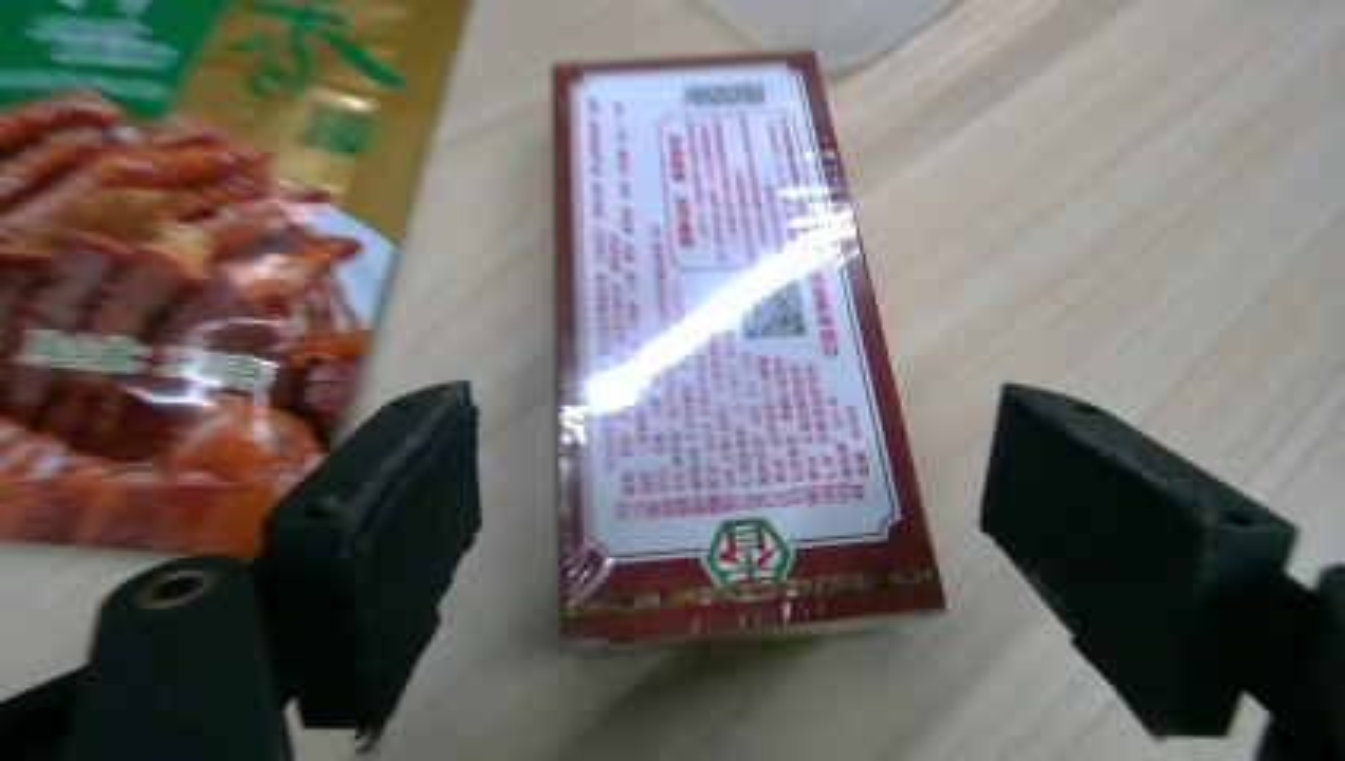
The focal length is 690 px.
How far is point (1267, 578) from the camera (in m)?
0.063
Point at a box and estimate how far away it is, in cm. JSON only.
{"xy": [743, 527], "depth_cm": 10.8}
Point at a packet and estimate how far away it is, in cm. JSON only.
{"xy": [217, 122], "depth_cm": 16.3}
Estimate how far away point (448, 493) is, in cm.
8.4
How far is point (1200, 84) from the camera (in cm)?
18.2
